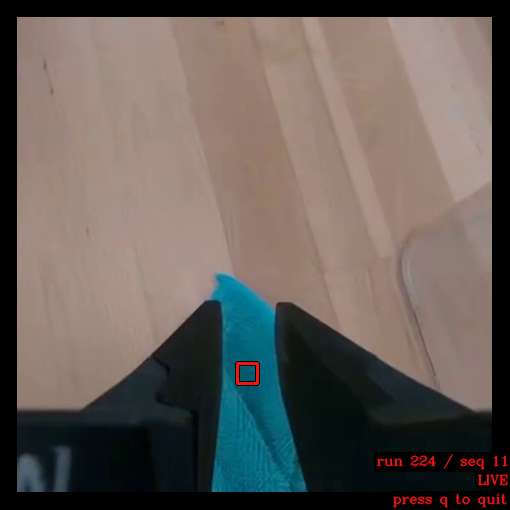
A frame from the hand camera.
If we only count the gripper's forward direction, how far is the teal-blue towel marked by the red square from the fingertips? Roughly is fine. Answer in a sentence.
The teal-blue towel marked by the red square is 7 centimetres ahead.
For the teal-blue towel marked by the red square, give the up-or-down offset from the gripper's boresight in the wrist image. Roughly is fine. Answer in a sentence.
You need 7 centimetres down.
